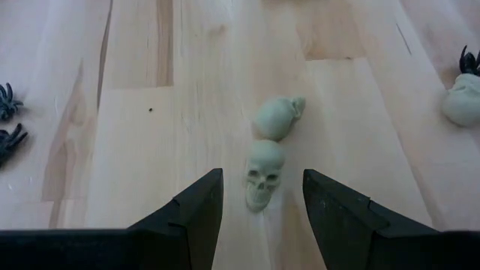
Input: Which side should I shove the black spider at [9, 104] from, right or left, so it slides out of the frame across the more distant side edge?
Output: Left
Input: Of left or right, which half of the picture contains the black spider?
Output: Left
